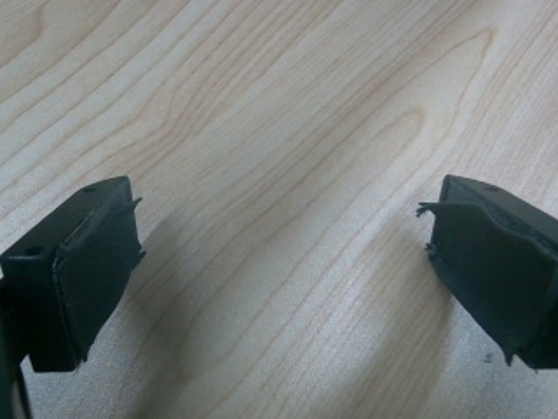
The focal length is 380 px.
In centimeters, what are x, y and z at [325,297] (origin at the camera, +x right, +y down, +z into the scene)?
(1.2, 2.3, 10.0)

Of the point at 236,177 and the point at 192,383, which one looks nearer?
the point at 192,383

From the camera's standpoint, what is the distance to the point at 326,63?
0.13m

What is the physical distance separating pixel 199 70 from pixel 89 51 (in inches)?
1.59

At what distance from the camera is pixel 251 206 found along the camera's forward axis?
109 mm

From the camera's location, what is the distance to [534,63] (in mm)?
136

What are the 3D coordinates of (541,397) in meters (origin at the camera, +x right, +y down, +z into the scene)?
(0.064, 0.046, 0.095)

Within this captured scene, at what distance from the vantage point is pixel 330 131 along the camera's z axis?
0.395 ft

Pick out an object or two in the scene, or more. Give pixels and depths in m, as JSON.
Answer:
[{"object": "table", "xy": [264, 105], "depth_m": 0.123}]

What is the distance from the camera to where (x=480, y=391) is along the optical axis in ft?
0.31

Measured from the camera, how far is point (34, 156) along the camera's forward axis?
0.11 metres

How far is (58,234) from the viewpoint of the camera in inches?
2.58

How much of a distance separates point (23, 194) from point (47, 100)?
0.03m

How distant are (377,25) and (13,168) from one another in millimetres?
132

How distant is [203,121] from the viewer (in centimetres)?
12.0

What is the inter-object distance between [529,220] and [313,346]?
5.5 cm

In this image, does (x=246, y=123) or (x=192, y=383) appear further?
(x=246, y=123)

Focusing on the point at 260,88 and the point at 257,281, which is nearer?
the point at 257,281
